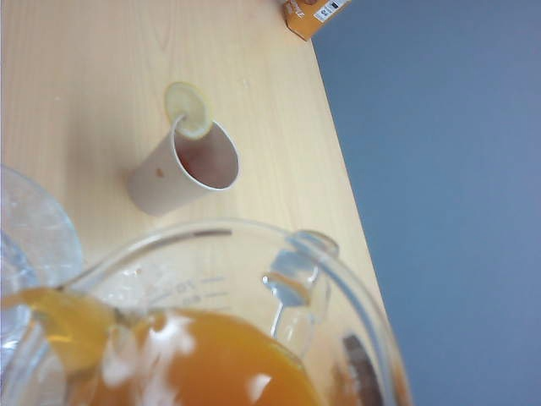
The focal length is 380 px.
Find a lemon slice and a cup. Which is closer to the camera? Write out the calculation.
Lemon slice: pixel (184, 101), depth ≈ 33.2 cm
Cup: pixel (209, 173), depth ≈ 38.2 cm
Depths: 33.2 < 38.2
Closer to the camera: lemon slice
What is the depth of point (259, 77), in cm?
63.4
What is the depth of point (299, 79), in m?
0.734
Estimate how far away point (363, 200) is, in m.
0.765
